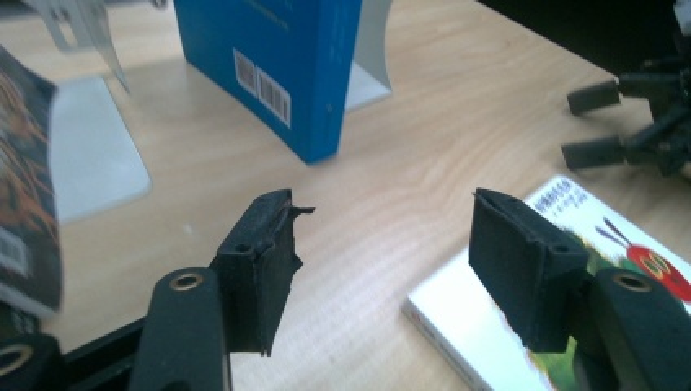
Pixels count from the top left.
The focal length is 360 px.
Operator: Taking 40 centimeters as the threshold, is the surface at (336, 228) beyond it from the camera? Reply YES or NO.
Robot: NO.
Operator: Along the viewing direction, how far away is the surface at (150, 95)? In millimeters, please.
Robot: 282 millimeters.
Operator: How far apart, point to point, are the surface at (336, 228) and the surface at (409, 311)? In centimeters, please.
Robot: 6.9 centimeters.
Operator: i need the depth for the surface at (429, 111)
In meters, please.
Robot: 0.324 meters.
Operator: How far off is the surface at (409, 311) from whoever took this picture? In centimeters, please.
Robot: 19.4 centimeters.
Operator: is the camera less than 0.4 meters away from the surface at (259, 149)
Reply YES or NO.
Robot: YES.
